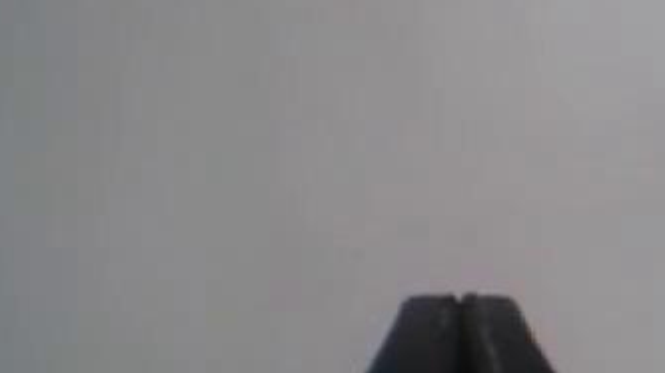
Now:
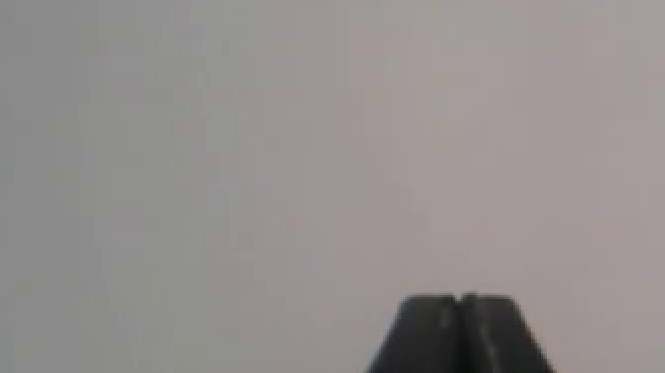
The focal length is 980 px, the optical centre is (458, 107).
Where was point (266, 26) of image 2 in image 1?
out of view
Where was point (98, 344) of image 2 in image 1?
out of view
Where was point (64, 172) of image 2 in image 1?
out of view
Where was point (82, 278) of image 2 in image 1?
out of view
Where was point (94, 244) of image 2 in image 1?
out of view
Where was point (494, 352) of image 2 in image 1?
on the gripper
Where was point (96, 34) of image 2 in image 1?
out of view
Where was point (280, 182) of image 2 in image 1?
out of view
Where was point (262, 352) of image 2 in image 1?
out of view
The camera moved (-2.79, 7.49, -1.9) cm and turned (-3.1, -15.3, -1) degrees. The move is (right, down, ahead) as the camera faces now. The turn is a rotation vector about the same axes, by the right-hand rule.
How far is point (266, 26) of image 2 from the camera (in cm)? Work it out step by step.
Same point in image 1: out of view, so can't triangulate
Depth ~ 62.2 cm
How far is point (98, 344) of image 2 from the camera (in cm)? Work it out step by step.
Same point in image 1: out of view, so can't triangulate
Depth ~ 66.2 cm
